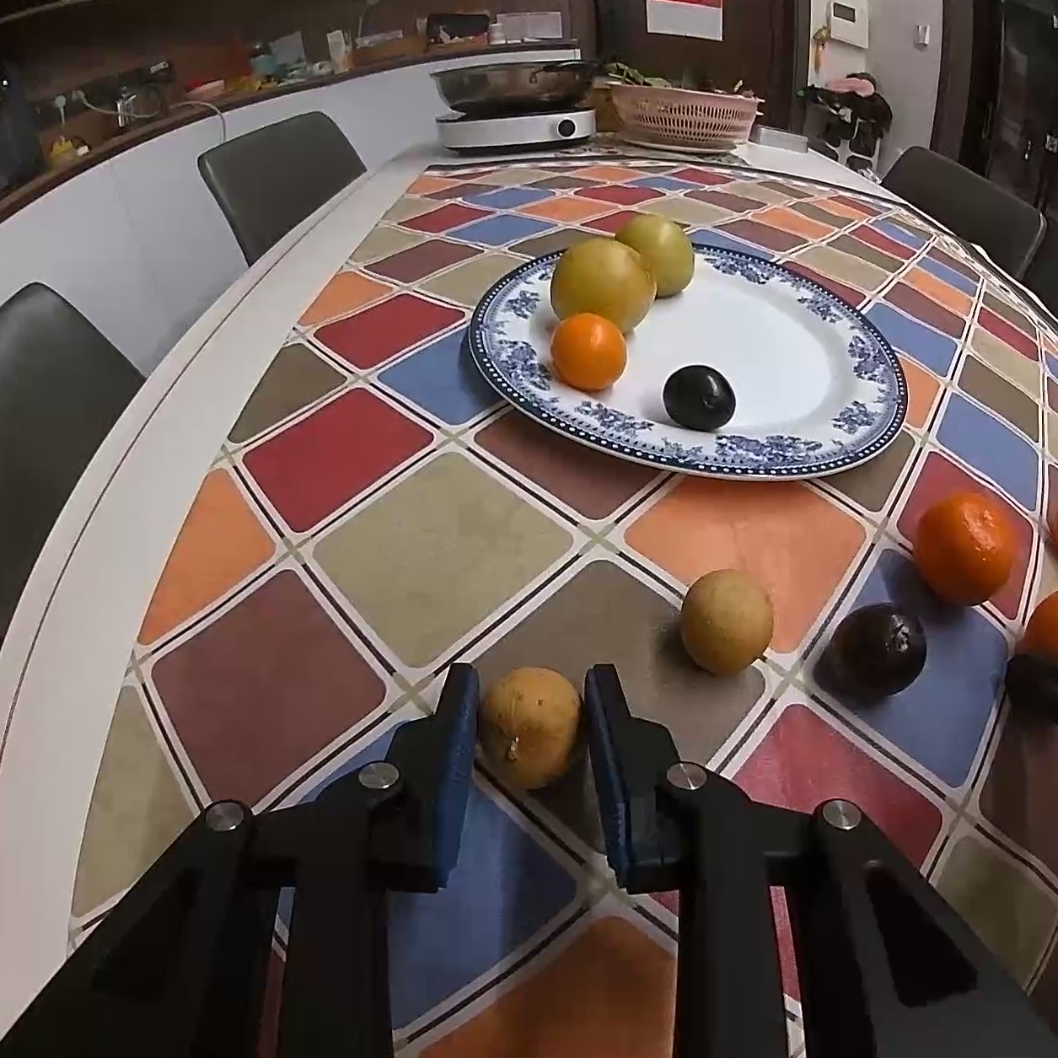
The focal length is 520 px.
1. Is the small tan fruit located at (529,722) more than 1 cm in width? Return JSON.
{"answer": true}
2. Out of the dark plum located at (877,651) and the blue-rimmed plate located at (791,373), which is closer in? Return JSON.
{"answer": "dark plum"}
